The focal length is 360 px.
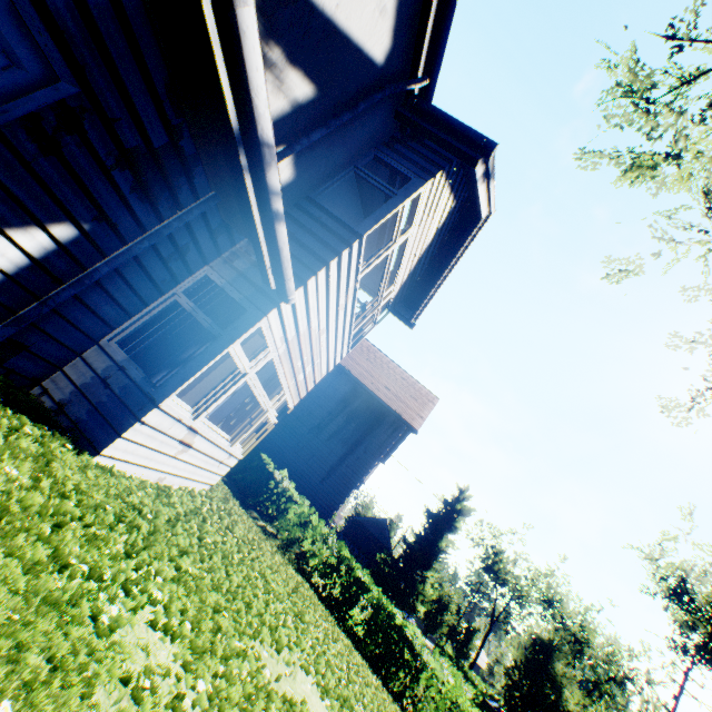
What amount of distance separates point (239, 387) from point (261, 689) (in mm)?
5483

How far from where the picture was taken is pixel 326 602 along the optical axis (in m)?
11.2

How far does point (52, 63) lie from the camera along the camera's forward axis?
2441 mm

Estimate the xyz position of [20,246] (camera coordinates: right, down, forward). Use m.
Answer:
(-2.83, -0.93, 3.01)

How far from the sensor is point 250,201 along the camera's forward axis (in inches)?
121

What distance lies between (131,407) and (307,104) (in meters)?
4.16

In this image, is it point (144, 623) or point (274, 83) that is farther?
point (274, 83)

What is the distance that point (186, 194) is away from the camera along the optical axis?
3.89 meters

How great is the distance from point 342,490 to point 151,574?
13426mm

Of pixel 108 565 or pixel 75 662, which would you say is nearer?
pixel 75 662

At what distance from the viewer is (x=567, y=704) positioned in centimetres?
1720

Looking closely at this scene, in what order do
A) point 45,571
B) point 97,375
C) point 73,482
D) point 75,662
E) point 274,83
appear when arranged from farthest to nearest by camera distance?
point 97,375 > point 274,83 > point 73,482 > point 45,571 > point 75,662

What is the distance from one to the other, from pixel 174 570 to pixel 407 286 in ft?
25.0

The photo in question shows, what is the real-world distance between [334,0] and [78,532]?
18.4 ft

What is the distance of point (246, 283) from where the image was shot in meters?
4.79

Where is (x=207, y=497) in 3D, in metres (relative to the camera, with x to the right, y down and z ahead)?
(-2.94, 2.81, 7.04)

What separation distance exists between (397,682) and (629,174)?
717 inches

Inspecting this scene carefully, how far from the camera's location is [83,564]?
2.71m

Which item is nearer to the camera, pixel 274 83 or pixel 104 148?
pixel 104 148

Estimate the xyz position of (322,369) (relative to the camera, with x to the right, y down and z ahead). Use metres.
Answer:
(-0.78, 0.32, 8.18)

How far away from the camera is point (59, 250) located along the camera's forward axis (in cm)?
327

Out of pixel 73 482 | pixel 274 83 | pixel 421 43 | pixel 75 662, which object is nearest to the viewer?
pixel 75 662

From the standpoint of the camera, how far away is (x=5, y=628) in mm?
1761
